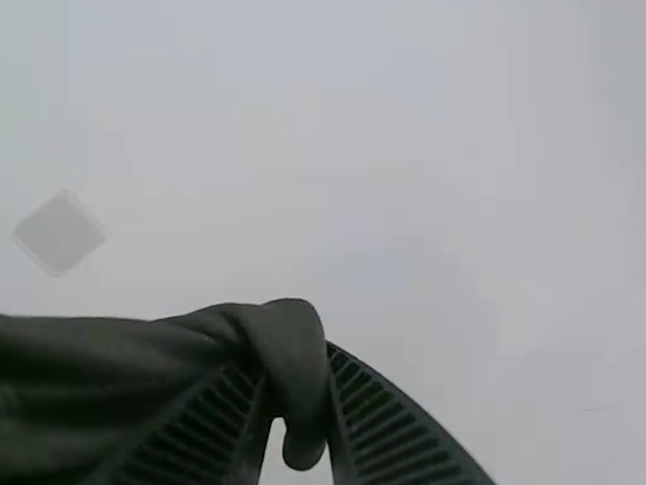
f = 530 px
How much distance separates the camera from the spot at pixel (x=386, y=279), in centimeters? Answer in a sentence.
The depth of the spot at pixel (x=386, y=279) is 30.2 centimeters.
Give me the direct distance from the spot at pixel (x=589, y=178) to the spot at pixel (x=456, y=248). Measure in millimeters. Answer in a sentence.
Measured in 3D, the distance from the spot at pixel (x=589, y=178) to the spot at pixel (x=456, y=248) is 90 millimeters.
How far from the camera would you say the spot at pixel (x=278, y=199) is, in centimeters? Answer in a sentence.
The camera sees the spot at pixel (x=278, y=199) at a depth of 29.5 centimeters.
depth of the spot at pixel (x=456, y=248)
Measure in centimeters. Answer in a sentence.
In camera coordinates, the spot at pixel (x=456, y=248) has a depth of 30.4 centimeters.
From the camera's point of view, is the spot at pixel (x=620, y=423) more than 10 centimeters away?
yep
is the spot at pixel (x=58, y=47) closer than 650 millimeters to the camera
yep
